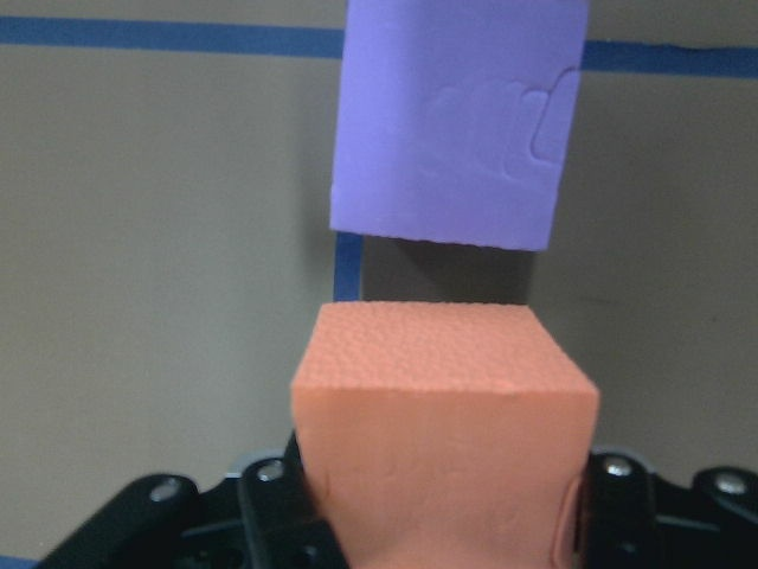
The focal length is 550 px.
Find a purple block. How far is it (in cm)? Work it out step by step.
Location: (455, 119)
Opposite edges: (339, 105), (571, 127)
Size in the image = sqrt((571 - 339)^2 + (127 - 105)^2) = 233 px
Actual size: about 5.6 cm
Distance from the camera = focal length * actual size / size in the image = 550 * 5.6 / 233 = 13.2 cm
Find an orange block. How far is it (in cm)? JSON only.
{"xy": [444, 427], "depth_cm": 10.3}
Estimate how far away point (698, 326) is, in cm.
20.2
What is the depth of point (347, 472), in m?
0.107
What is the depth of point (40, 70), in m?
0.203
